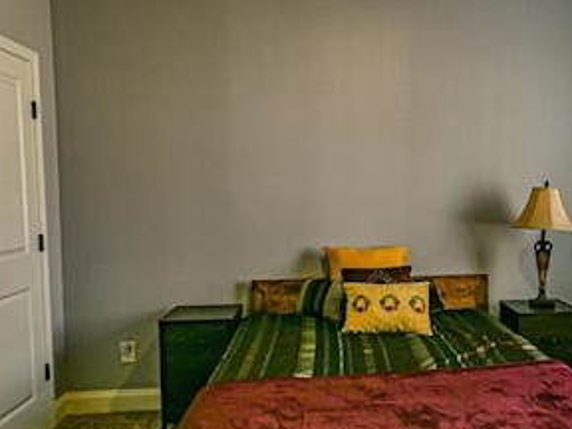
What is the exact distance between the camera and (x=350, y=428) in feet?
5.61

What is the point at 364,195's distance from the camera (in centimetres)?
356

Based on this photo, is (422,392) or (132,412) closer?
(422,392)

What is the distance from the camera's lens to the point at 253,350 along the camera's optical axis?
2.69m

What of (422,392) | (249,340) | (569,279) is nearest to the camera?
(422,392)

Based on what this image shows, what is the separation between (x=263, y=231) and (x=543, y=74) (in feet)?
7.06

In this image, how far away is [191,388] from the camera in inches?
127

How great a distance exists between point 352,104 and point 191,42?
105cm

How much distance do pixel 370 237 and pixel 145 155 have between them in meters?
1.49

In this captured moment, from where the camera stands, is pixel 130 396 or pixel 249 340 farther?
pixel 130 396

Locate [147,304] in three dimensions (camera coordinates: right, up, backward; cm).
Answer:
(-82, -58, -366)

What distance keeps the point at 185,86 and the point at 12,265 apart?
1.39 m

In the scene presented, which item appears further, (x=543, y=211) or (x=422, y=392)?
(x=543, y=211)

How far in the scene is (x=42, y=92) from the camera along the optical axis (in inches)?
139

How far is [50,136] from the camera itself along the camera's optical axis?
11.8ft

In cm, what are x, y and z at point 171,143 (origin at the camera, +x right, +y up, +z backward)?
(-67, 43, -362)

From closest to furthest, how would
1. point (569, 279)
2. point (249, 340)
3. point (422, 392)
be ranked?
point (422, 392) < point (249, 340) < point (569, 279)

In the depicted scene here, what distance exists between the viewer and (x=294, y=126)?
3572 mm

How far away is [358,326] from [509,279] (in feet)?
4.27

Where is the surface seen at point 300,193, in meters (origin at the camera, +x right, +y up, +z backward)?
(0.12, 0.13, -3.58)

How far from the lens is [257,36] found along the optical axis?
140 inches

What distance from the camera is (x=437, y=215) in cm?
353

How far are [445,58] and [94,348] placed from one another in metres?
2.91
